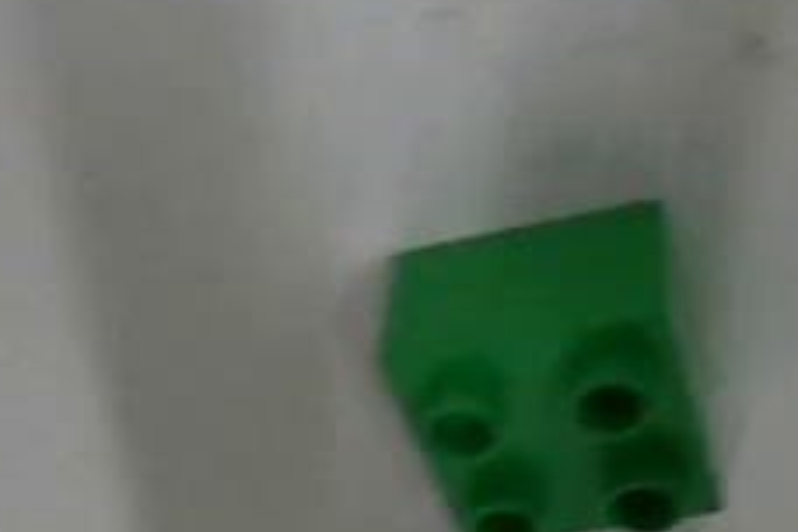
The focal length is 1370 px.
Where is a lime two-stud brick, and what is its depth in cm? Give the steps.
Position in the image: (530, 344)
Edge pixels: (403, 414), (685, 361)
Apparent size = √((685 − 403)² + (414 − 361)²) = 287 px
Real size ≈ 3.0 cm
Distance from the camera = focal length × real size ÷ apparent size = 1370 × 3.0 ÷ 287 = 14.3 cm
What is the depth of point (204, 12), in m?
0.135
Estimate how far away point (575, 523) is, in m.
0.154
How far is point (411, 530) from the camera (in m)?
0.190
